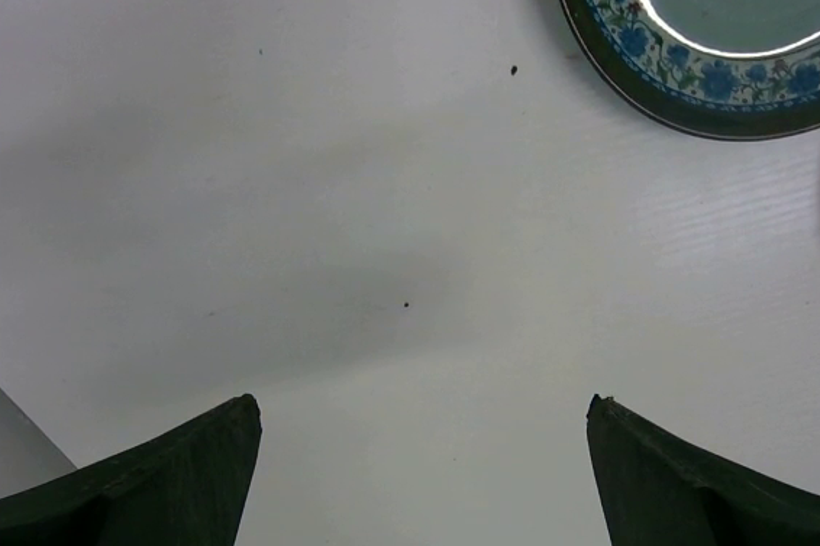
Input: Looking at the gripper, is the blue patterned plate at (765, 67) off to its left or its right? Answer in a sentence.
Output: To center on the blue patterned plate at (765, 67), the arm must translate right.
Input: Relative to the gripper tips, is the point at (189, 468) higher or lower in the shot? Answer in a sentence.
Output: In the shot, the point at (189, 468) appears lower than the gripper tips.
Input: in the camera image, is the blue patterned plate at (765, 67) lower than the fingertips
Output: No.
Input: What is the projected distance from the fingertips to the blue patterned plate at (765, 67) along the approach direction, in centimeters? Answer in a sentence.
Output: The fingertips would draw even with the blue patterned plate at (765, 67) after a forward move of 11.5 centimeters.
